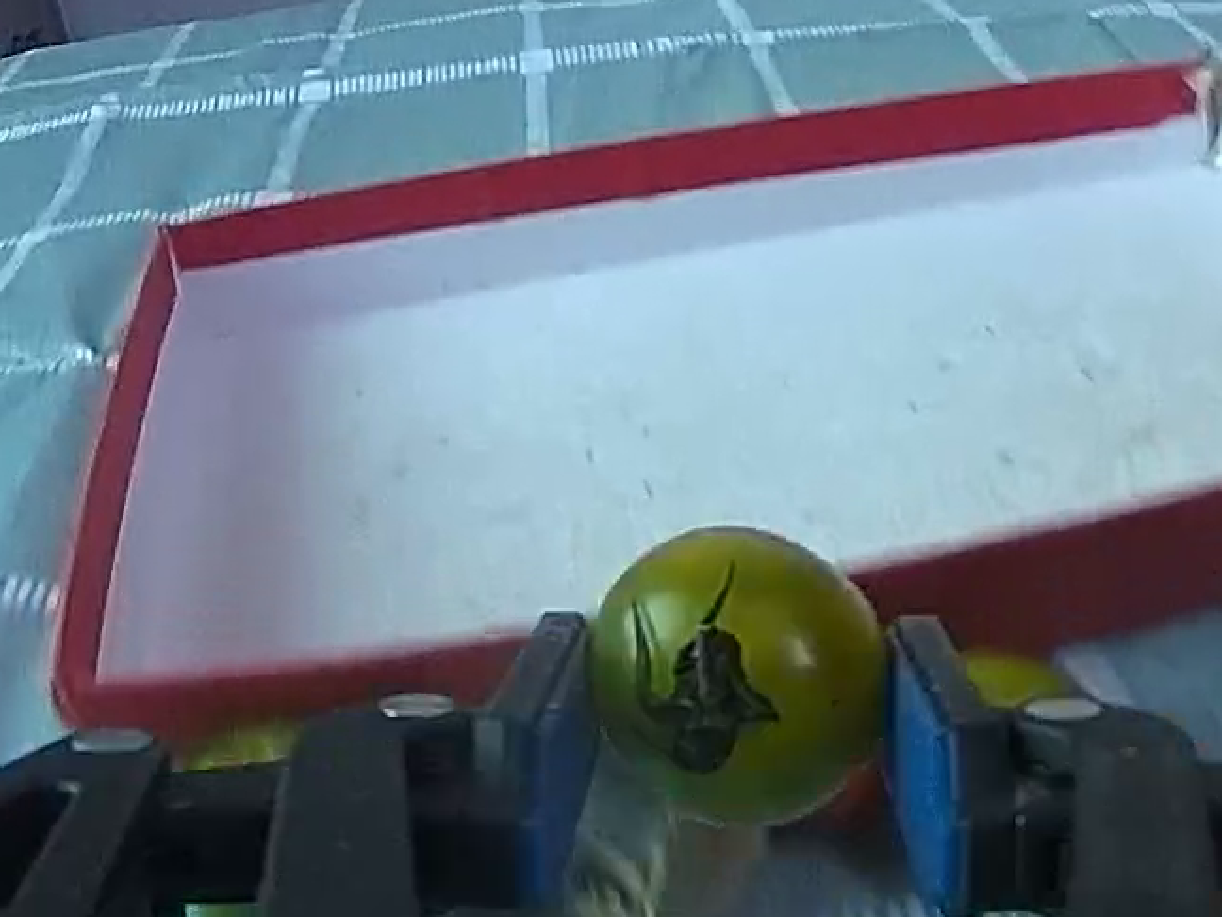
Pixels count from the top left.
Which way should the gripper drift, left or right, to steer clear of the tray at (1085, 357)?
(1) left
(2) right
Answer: (1)
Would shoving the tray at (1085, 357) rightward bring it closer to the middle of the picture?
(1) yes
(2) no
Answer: (2)
